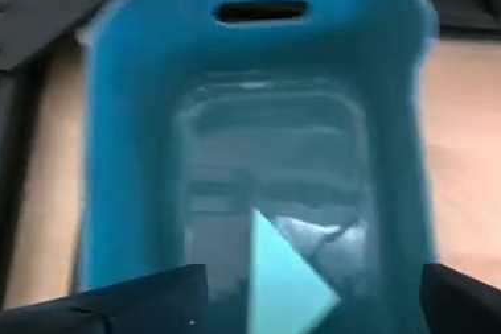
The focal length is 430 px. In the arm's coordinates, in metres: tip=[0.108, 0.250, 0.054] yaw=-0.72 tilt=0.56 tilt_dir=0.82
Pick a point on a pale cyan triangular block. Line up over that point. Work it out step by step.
Pale cyan triangular block: at (292, 299)
Going straight down, the gripper lands at: (300, 290)
Error right in the image ≈ -0.003 m
Error up in the image ≈ -0.004 m
Image right, in the arm's axes = (cos(yaw), sin(yaw)) = (cos(-0.72), sin(-0.72)) = (0.752, -0.659)
Image up, in the arm's axes = (-sin(yaw), cos(yaw)) = (0.659, 0.752)
Move = error right * image right + error up * image up = -0.003 * (0.752, -0.659) + (-0.004) * (0.659, 0.752) = (-0.005, -0.001) m
New position = tip + move = (0.108, 0.250) + (-0.005, -0.001) = (0.103, 0.249) m
Distance to move = sqrt((-0.005)^2 + (-0.001)^2) = 0.005 m
Lined up before moving (within 0.02 m)? 0.005 < 0.02, so yes
